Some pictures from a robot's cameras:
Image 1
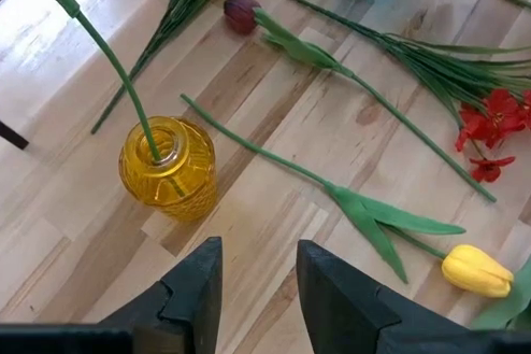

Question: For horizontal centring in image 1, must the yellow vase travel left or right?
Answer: right

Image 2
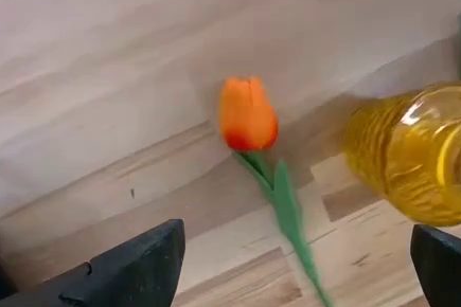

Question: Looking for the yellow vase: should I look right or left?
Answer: right

